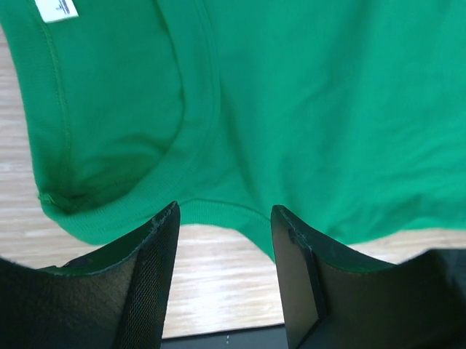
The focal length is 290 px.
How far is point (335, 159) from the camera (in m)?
0.219
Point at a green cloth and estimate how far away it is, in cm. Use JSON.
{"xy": [321, 108], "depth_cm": 20.2}
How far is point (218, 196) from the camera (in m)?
0.215
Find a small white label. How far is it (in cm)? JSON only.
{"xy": [54, 10], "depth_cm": 15.8}
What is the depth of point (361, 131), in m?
0.213
